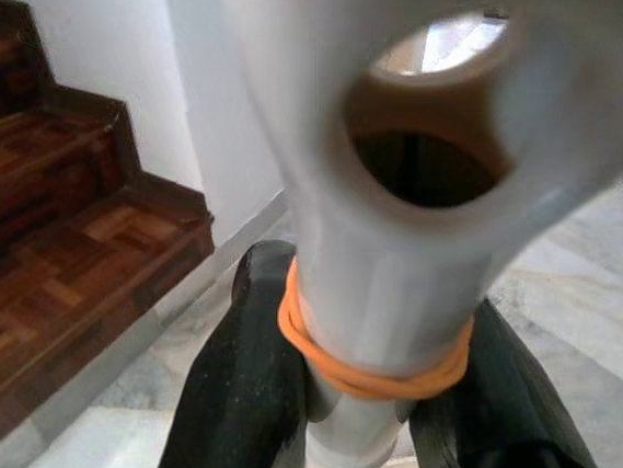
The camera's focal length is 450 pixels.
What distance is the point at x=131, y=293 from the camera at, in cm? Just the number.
88.1
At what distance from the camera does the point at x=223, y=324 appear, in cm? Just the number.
7.2
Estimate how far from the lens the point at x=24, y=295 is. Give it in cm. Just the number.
84.3
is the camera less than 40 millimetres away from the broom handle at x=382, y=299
No.
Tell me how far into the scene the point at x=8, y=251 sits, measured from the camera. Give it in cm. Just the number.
90.4
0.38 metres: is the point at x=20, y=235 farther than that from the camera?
Yes.
